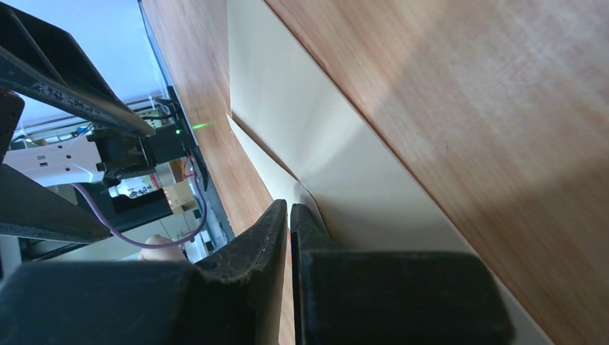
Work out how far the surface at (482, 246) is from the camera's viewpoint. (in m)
Maybe 0.066 m.
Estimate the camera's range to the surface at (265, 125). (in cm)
I'd say 16.3 cm.
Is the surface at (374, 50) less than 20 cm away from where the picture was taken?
yes
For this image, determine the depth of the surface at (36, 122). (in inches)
Somewhere near 28.1 in.
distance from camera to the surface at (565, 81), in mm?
Roughly 44 mm.
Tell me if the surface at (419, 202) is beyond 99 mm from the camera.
no
